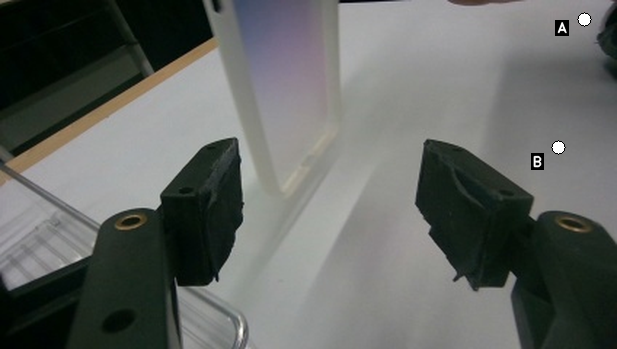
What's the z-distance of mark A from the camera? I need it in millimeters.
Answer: 370
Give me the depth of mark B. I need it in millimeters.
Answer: 224
